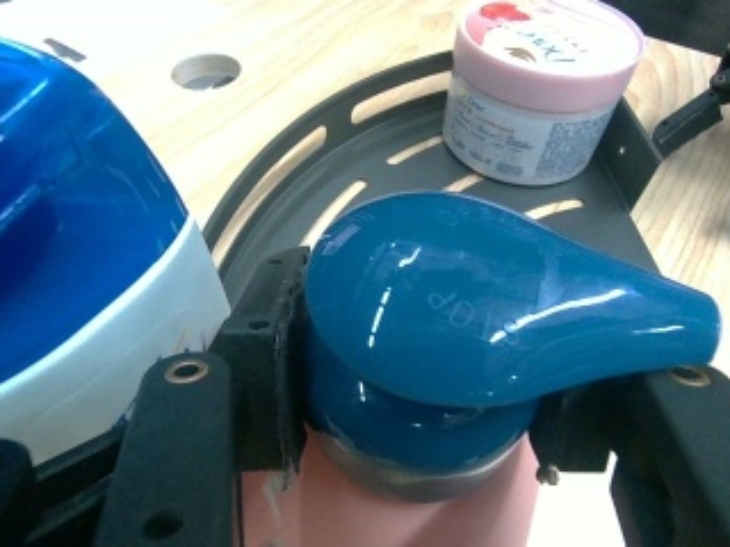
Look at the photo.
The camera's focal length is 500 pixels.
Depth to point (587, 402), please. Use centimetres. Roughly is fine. 8 cm
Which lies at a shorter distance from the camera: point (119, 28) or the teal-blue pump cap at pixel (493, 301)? the teal-blue pump cap at pixel (493, 301)
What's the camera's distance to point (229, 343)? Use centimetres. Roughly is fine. 8 cm
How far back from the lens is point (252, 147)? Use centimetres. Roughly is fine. 31 cm
